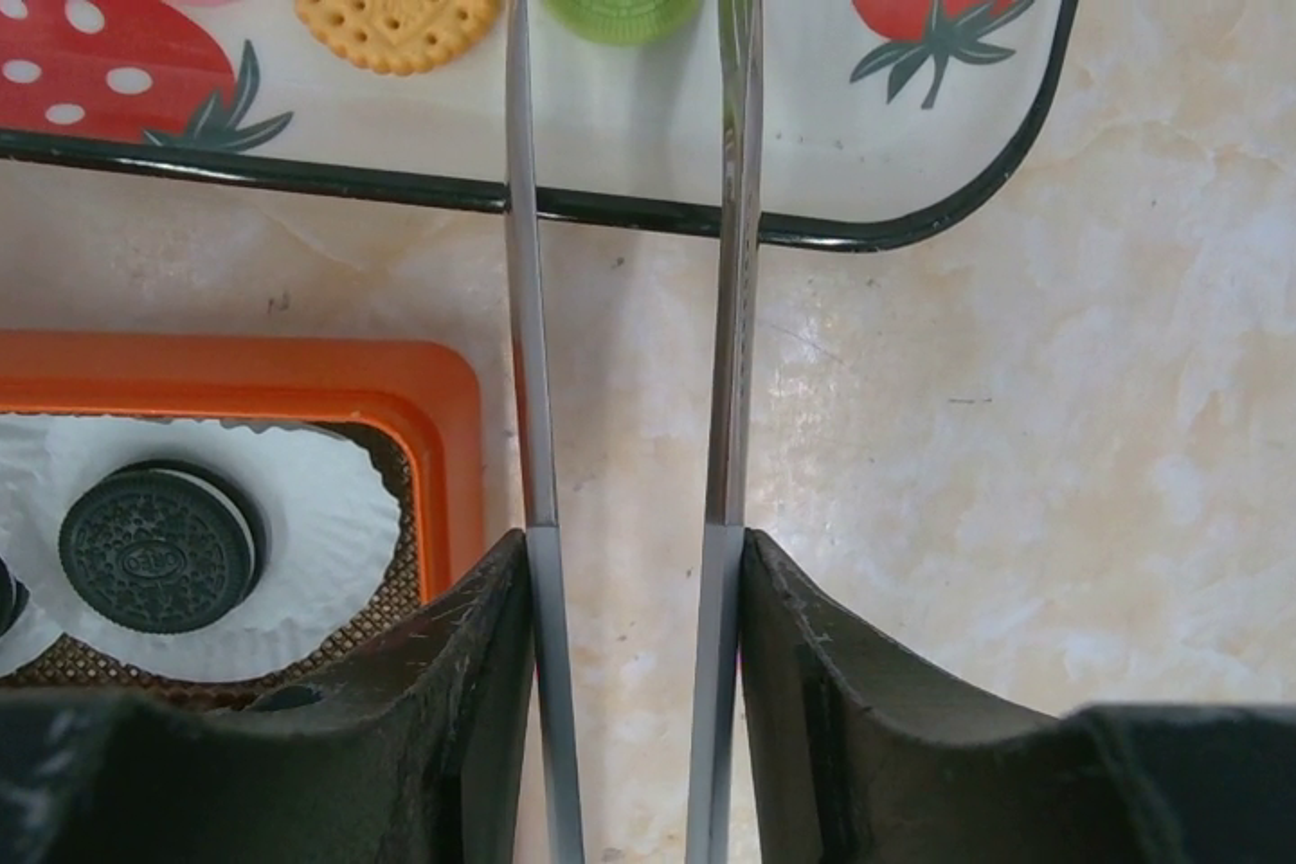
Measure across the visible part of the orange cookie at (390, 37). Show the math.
Real span ~ 3.6 cm
Edge pixels: (315, 37), (481, 37)
Span in pixels = 481 - 315 = 166 px
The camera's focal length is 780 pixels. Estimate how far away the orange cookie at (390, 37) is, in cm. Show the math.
Distance = focal length * real span / span in pixels = 780 * 3.6 / 166 = 16.9 cm
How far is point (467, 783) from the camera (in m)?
0.076
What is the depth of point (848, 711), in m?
0.068
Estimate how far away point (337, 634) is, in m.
0.211
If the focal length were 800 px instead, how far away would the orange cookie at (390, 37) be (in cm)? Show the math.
Distance = focal length * real span / span in pixels = 800 * 3.6 / 166 = 17.3 cm
